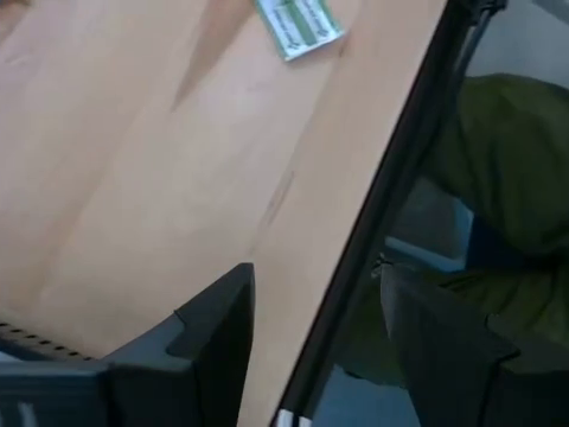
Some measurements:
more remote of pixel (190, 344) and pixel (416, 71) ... Pixel (416, 71)
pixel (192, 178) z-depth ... 8.5 in
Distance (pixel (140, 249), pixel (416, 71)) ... 7.9 in
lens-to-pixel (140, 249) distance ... 8.2 in
